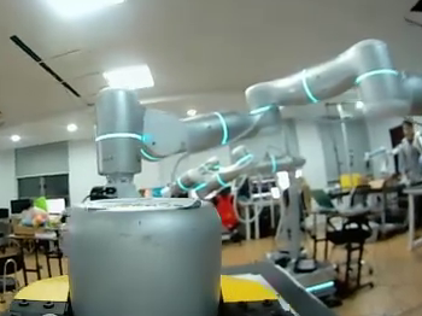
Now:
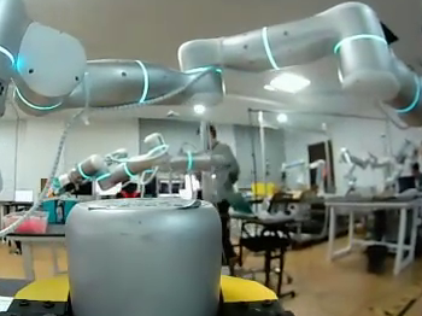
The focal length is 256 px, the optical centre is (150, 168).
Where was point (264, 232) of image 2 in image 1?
[348, 225]
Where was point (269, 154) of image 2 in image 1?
[352, 144]
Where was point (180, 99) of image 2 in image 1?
[251, 134]
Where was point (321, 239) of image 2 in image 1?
[404, 228]
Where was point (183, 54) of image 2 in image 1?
[249, 97]
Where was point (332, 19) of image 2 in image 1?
[351, 60]
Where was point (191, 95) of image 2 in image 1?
[259, 130]
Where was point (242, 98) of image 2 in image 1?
hidden
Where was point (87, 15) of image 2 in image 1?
[160, 38]
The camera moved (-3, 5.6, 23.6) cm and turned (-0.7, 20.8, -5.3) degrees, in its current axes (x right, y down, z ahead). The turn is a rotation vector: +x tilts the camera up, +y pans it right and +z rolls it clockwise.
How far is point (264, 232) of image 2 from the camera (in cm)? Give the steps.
Match in image 1: (348, 225)
Lens distortion: too large to triangulate
Estimated depth ≈ 218.5 cm
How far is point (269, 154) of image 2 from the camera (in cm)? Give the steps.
Match in image 1: (352, 144)
Lens distortion: too large to triangulate
Estimated depth ≈ 450.4 cm
